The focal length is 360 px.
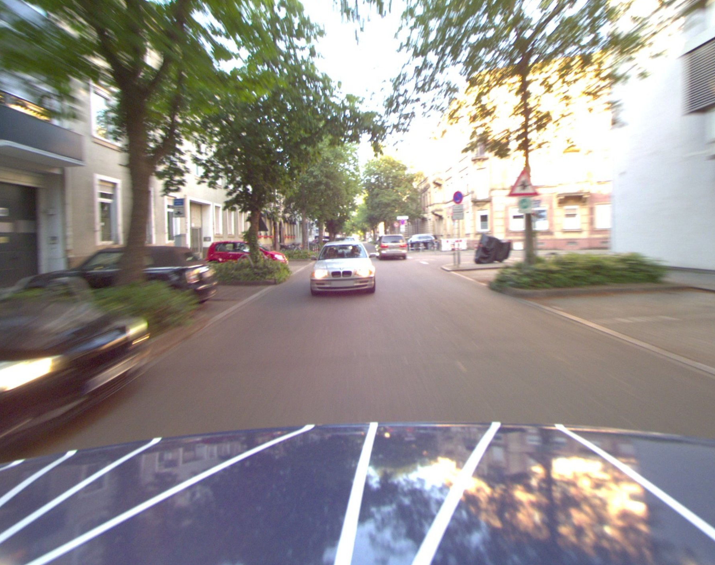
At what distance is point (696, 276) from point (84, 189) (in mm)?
20306

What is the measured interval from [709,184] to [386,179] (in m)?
41.9

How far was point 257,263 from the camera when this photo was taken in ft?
43.3

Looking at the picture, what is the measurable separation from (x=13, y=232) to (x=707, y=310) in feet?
58.4

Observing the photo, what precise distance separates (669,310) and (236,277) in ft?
38.5

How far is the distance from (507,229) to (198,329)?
90.7 ft

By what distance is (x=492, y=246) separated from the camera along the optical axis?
17.4 meters

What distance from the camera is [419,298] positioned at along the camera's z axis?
956 centimetres

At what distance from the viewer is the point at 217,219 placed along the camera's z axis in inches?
990

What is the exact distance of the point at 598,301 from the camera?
828 centimetres

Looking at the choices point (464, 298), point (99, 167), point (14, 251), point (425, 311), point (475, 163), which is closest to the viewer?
point (425, 311)

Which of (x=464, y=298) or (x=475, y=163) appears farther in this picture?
(x=475, y=163)

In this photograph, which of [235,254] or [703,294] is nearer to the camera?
[703,294]

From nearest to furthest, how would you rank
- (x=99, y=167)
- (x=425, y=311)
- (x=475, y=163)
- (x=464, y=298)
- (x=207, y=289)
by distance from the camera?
(x=425, y=311) → (x=207, y=289) → (x=464, y=298) → (x=99, y=167) → (x=475, y=163)

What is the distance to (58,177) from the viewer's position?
11.8 meters

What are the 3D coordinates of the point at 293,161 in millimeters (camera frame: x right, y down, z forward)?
(-2447, -4636, 13564)

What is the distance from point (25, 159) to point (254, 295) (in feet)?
23.7

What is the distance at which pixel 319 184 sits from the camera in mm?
24246

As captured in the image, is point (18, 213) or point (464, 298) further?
point (18, 213)

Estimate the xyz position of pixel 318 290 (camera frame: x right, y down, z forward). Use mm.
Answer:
(-967, 184, 9230)

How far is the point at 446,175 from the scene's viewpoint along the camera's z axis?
3928cm

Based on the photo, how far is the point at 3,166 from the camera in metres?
9.99

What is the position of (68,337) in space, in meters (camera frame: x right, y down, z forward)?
(-2.68, 0.49, 3.58)
